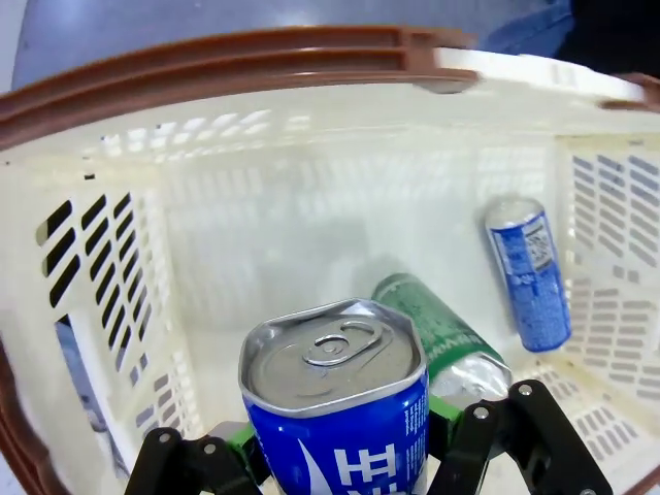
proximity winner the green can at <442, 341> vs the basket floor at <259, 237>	the green can
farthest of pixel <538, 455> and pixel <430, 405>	pixel <430, 405>
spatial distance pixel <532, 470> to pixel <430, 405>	0.039 m
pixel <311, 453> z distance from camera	0.092 m
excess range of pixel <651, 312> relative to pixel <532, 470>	0.135 m
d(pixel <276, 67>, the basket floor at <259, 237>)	0.205 m
